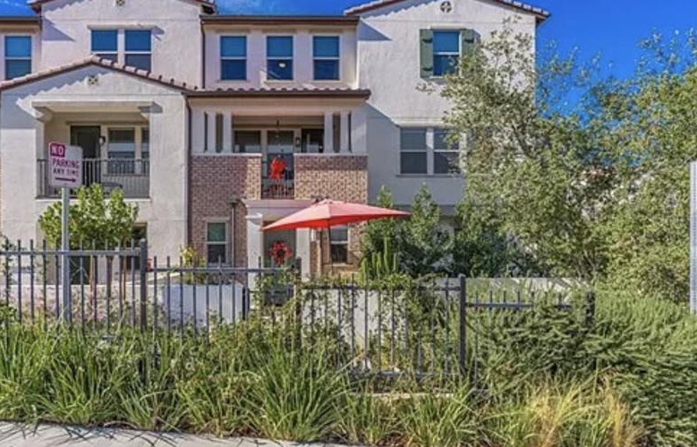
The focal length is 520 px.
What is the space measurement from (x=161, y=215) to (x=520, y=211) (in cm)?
1003

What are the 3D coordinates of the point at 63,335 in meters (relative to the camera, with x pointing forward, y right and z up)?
(5.16, -2.94, -1.15)

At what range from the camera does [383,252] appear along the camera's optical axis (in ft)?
42.0

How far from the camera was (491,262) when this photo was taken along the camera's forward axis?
12718 millimetres

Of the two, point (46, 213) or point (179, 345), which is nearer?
point (179, 345)

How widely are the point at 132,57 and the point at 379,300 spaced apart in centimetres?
1514

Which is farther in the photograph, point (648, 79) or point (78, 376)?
point (648, 79)

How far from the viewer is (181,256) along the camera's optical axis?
14744 millimetres

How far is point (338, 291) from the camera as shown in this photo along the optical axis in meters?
5.60

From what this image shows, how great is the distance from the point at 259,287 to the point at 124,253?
4.91ft

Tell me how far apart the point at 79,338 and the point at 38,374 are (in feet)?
1.65

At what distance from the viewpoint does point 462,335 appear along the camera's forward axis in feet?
17.3

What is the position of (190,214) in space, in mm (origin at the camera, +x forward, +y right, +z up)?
(15392, -4746, 266)

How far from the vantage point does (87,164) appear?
16.0 metres

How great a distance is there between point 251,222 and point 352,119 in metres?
4.44

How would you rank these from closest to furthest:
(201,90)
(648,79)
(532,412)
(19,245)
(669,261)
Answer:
(532,412) < (19,245) < (669,261) < (648,79) < (201,90)

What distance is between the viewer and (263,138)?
18055mm

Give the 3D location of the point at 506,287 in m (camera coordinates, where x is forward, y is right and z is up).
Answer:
(6.49, 1.91, -0.79)

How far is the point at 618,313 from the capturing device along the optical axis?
5.35 m

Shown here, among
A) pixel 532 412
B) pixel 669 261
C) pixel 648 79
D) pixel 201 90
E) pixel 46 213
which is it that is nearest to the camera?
pixel 532 412

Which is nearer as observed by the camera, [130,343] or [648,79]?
[130,343]

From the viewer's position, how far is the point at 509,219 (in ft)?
35.6

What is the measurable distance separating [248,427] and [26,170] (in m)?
13.6
